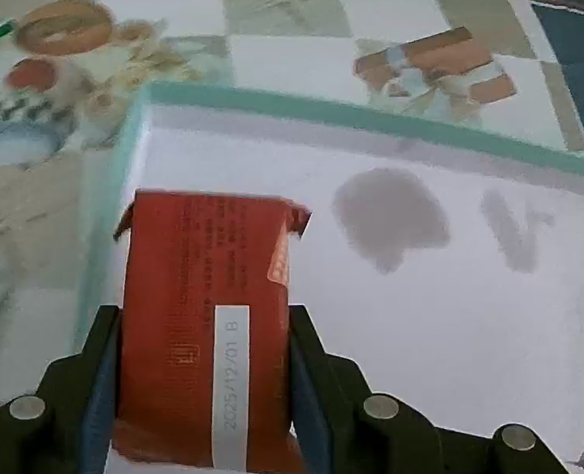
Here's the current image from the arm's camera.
Which one is closer to the lens, the red snack packet at (202, 316) or the spot at pixel (346, 62), in this image? red snack packet at (202, 316)
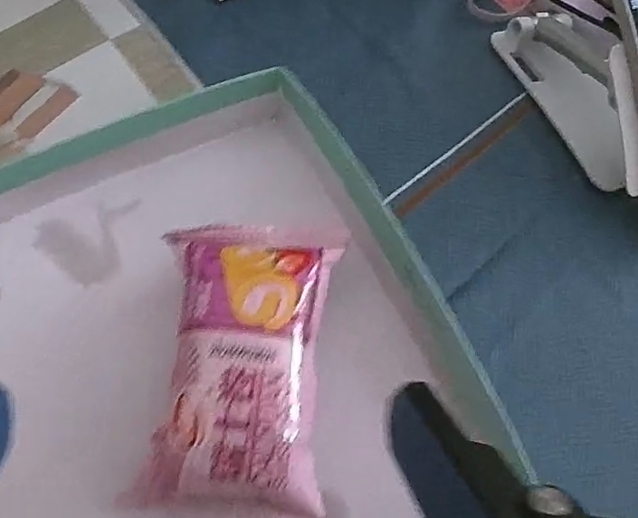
Which one is closer to the lens, the pink pack at (244, 373) or the spot at pixel (514, 79), in this image? pink pack at (244, 373)
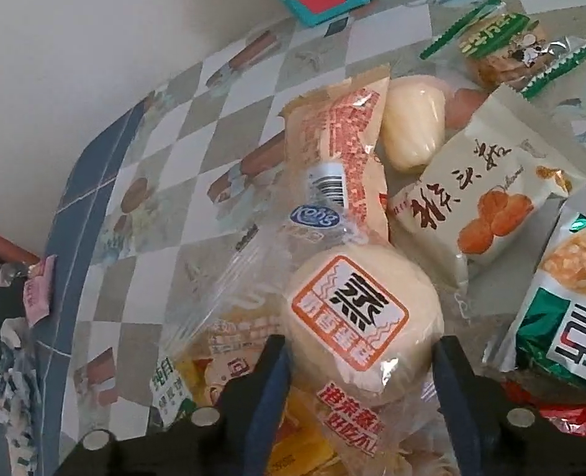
Which one is closer to the lens, the spot at pixel (136, 5) or the spot at pixel (493, 134), in this image? spot at pixel (493, 134)
